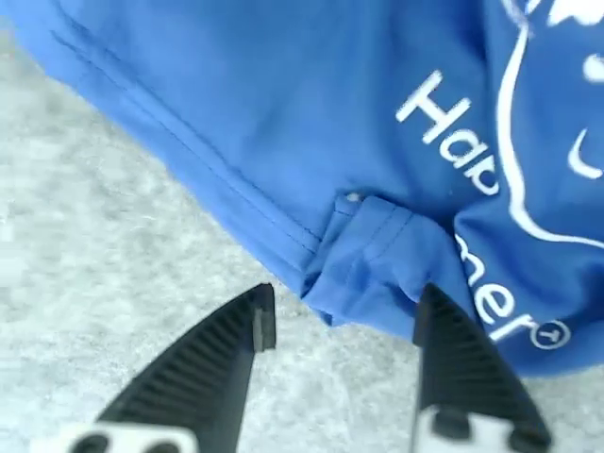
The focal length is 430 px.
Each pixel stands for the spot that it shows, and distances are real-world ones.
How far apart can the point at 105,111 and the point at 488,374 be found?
12.7 centimetres

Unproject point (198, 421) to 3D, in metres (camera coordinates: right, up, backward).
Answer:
(-0.018, -0.037, -0.081)

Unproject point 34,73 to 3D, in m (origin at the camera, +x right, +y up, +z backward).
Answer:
(-0.077, 0.045, -0.129)

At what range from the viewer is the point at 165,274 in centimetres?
17.1

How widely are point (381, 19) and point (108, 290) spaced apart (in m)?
0.140

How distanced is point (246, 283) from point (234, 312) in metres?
0.060

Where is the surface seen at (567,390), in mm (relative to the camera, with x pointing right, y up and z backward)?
(143, -87, -225)

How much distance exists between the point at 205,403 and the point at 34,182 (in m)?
0.107

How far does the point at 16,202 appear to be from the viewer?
0.151 m

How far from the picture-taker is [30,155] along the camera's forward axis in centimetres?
14.3

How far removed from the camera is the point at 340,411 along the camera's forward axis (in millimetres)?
219

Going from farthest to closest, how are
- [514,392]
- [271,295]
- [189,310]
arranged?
[189,310] > [271,295] > [514,392]

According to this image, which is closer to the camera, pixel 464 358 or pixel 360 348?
pixel 464 358

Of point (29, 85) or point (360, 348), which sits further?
point (360, 348)

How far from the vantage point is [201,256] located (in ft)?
0.549

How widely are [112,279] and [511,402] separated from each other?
0.145 meters

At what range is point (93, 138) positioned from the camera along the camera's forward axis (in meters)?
0.141

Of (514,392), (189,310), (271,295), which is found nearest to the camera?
(514,392)

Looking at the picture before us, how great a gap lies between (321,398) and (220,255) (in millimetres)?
98

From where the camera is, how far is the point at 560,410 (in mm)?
228

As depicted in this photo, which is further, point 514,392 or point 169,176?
point 169,176

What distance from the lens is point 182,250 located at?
0.542 feet

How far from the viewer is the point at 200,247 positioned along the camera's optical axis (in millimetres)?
165
